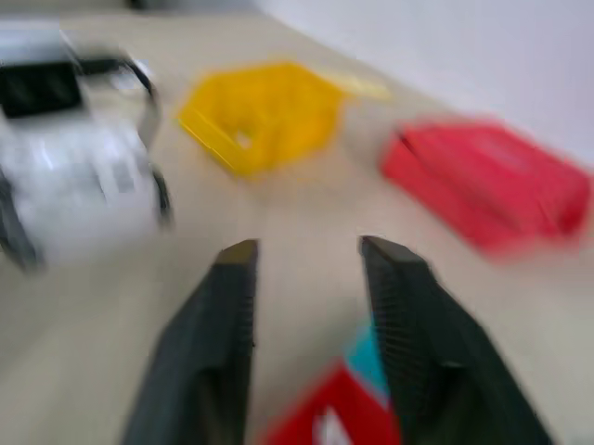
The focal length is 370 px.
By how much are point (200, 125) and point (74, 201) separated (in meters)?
0.285

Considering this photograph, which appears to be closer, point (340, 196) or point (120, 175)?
point (120, 175)

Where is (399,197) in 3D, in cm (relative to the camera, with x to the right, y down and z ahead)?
(13.3, -2.8, 45.2)

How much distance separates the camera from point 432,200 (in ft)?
1.427

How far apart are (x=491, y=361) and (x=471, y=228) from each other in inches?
15.04

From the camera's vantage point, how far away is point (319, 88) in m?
0.495

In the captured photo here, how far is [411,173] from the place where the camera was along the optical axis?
0.451 m

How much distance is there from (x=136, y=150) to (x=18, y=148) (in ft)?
0.148

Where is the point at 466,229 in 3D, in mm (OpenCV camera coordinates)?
(195, 9, 408)

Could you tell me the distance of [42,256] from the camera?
6.39 inches

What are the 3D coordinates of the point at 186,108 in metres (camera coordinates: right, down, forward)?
(-0.121, -0.132, 0.432)

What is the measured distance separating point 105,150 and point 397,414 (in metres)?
0.153

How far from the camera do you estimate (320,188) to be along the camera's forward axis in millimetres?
439

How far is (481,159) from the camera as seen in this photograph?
44.3 cm

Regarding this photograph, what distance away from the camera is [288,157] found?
1.491 ft

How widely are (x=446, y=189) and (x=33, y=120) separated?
0.387m

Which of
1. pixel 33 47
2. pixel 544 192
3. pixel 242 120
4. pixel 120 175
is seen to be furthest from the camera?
pixel 242 120

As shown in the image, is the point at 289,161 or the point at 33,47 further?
the point at 289,161

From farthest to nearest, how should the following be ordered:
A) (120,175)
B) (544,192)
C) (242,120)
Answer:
(242,120) → (544,192) → (120,175)

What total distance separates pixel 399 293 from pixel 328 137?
1.426ft

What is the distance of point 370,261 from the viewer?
94 mm

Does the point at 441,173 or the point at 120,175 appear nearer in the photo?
the point at 120,175

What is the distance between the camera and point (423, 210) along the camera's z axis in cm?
44.0
